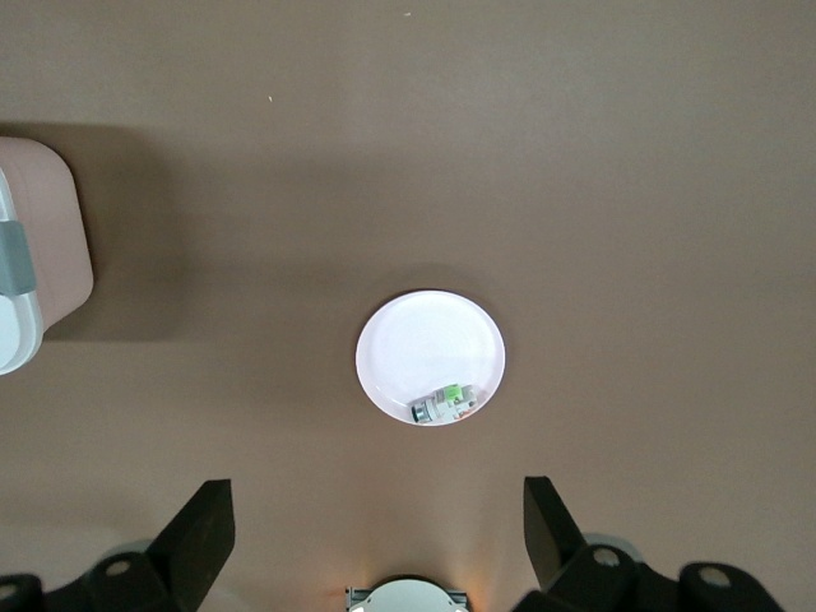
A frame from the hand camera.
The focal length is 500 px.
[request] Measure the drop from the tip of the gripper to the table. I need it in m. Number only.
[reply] 0.438
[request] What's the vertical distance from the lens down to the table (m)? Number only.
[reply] 0.572
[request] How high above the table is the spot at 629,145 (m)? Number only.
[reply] 0.000
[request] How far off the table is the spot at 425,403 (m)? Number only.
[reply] 0.016
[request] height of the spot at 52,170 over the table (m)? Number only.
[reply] 0.042
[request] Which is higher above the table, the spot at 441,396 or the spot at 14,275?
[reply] spot at 14,275
